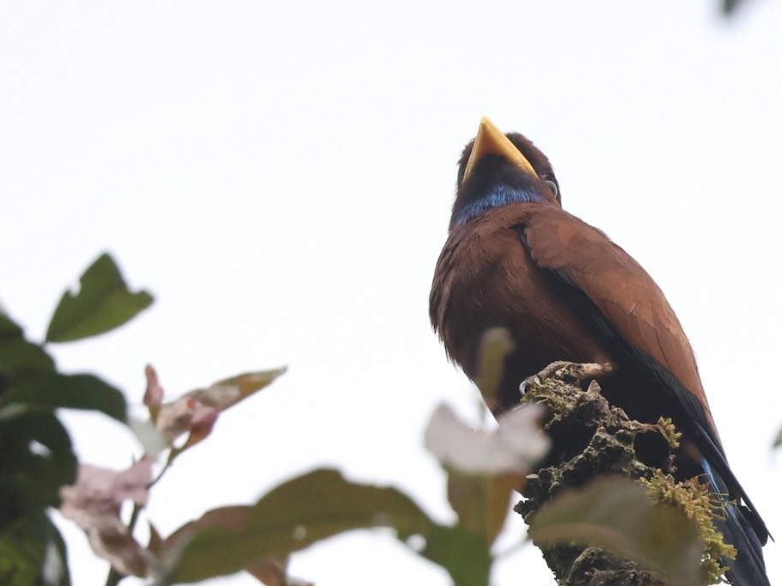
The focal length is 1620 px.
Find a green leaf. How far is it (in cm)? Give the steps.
Location: (296, 522)
Endpoints: (167, 560), (406, 496)
Size in the image = sqrt((406 - 167)^2 + (560 - 496)^2) = 247 px
Actual size: about 8.0 cm
Distance = focal length * actual size / size in the image = 1620 * 8.0 / 247 = 52.5 cm
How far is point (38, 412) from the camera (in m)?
0.535
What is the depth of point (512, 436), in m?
0.514
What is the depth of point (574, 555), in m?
0.790
